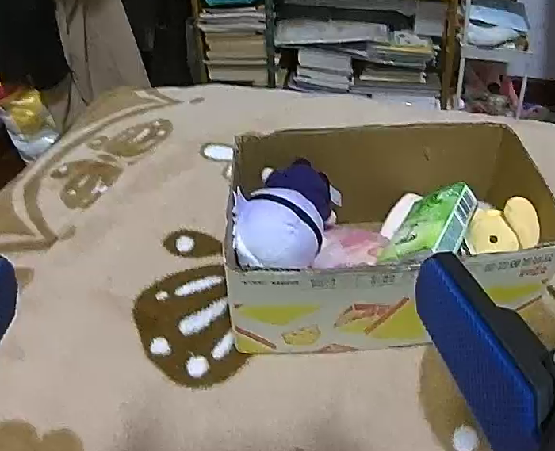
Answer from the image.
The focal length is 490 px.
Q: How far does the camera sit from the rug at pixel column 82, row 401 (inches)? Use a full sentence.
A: From the viewpoint of this photo, the rug at pixel column 82, row 401 is 13.2 in away.
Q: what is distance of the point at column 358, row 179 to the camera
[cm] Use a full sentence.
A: From the viewpoint of this photo, the point at column 358, row 179 is 43.2 cm away.
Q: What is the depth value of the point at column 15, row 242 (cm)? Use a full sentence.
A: The point at column 15, row 242 lies at roughly 47.0 cm from the camera.
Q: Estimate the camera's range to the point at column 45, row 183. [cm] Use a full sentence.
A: The distance from the camera to the point at column 45, row 183 is 54.8 cm.
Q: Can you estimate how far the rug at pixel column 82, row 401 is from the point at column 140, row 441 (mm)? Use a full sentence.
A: The straight-line distance between the point at column 140, row 441 and the rug at pixel column 82, row 401 is 56 mm.
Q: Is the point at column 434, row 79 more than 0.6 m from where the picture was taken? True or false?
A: True.
